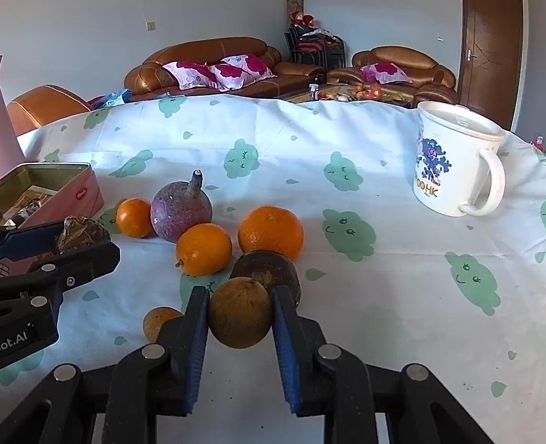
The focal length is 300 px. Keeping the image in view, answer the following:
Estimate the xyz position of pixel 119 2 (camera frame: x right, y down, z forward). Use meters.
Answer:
(-1.317, -2.018, 1.855)

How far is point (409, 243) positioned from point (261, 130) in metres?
0.227

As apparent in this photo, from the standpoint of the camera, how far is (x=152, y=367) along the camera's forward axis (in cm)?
6.5

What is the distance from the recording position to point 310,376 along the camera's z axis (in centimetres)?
7.0

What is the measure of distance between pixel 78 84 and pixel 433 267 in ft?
9.003

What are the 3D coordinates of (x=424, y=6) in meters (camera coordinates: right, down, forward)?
(2.081, -2.746, 2.702)

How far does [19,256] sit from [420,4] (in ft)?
14.432

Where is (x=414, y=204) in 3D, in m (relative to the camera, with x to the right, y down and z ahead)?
(0.149, -0.017, 0.284)

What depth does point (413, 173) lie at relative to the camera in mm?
330

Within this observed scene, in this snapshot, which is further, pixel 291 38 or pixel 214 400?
pixel 291 38

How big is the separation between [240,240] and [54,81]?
2.597 m

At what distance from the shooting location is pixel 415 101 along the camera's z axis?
253.2 centimetres

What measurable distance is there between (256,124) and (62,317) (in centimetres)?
30.7

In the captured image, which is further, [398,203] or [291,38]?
[291,38]

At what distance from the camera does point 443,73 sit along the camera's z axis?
2.771 metres

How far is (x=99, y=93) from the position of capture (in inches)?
83.31

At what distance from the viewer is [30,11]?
1250 millimetres

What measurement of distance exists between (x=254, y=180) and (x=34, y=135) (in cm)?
43.3

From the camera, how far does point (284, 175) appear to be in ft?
1.072

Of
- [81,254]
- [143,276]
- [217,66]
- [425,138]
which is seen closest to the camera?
[81,254]

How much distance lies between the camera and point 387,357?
0.152 meters

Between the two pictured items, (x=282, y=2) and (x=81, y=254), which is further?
(x=282, y=2)

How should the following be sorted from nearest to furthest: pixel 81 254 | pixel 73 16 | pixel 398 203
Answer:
pixel 81 254, pixel 398 203, pixel 73 16
